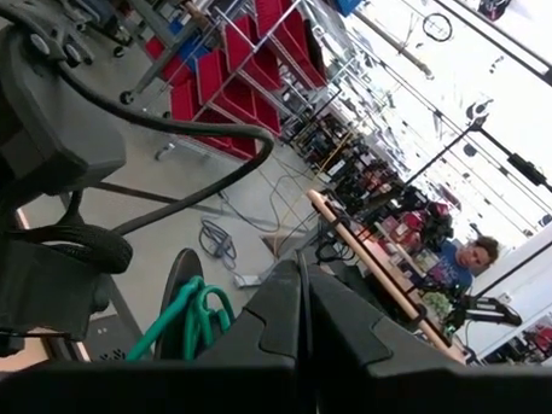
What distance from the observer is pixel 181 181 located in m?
3.002

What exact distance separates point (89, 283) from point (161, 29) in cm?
347.2

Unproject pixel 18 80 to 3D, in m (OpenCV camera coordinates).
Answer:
(-0.107, -0.053, 0.158)

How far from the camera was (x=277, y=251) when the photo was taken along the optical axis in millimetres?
3427

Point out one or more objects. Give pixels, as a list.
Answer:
- teal cord (192, 313)

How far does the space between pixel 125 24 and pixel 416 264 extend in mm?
3247

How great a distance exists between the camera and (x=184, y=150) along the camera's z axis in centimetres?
352.9

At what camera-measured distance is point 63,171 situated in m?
0.170

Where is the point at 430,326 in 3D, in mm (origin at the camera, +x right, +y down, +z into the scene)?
(766, 595, 1949)

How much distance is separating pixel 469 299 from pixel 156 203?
6.433ft

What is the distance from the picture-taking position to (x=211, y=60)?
9.713 feet

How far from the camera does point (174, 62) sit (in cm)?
316.6

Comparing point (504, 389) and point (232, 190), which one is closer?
point (504, 389)

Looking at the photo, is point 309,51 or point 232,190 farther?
point 232,190

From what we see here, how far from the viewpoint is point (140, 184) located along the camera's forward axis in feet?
8.157

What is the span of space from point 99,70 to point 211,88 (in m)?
1.088

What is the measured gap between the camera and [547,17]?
3.206 meters

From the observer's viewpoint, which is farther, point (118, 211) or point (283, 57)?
point (283, 57)
